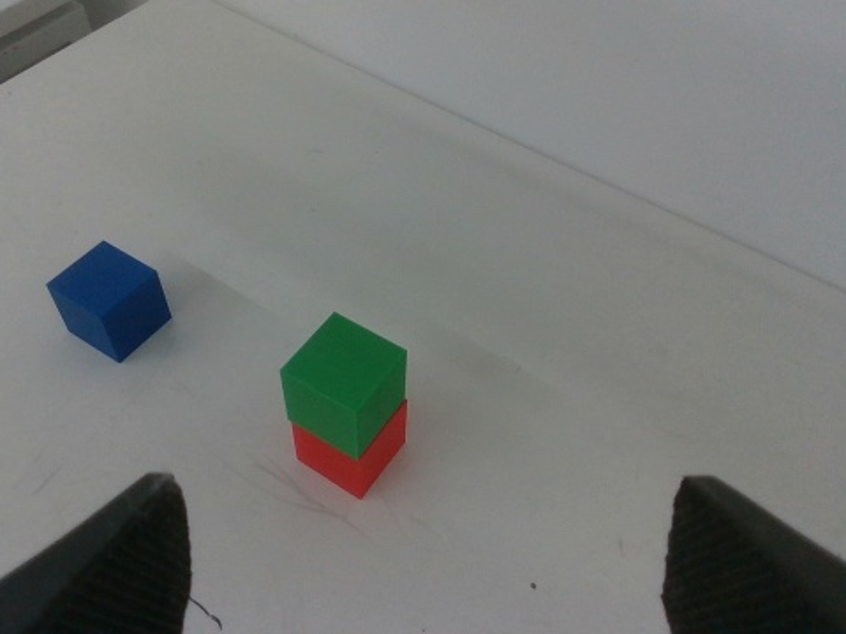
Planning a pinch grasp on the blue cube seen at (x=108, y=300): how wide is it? Maybe 7.3 centimetres.
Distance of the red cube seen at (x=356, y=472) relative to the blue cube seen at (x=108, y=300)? The distance is about 19.5 centimetres.
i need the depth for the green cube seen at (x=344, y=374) The depth is 42.4 centimetres.
